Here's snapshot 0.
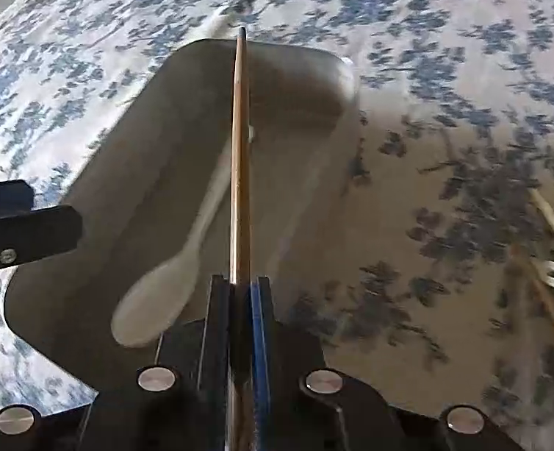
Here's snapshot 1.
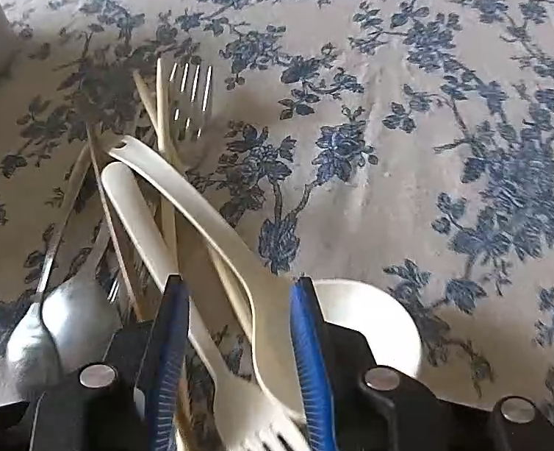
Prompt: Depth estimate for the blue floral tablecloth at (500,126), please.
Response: ~22.1 centimeters

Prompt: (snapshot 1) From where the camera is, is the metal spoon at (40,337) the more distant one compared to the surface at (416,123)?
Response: Nope

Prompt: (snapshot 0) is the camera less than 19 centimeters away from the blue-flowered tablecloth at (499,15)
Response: Nope

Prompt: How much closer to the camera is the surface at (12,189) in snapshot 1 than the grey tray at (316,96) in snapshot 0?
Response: 6.2 centimeters

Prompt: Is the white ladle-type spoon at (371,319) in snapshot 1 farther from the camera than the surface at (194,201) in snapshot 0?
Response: Nope

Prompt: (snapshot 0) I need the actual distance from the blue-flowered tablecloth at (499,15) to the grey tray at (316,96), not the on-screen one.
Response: ~20.2 centimeters

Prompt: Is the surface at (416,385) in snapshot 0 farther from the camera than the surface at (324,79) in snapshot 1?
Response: Nope

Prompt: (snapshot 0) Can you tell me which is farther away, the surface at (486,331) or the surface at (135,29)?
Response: The surface at (135,29)

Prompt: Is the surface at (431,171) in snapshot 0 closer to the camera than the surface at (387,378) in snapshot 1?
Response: Nope

